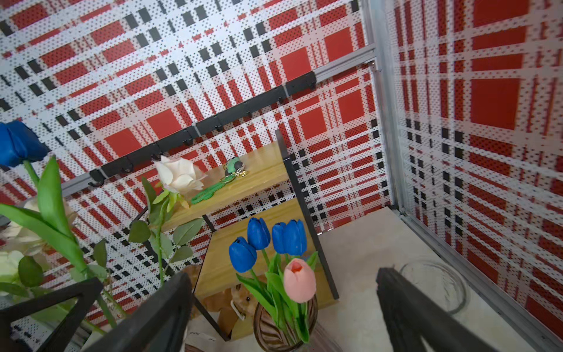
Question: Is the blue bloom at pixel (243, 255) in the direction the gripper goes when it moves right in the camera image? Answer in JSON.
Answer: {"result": "no"}

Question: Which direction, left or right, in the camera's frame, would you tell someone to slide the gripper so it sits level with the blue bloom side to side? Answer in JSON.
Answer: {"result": "left"}

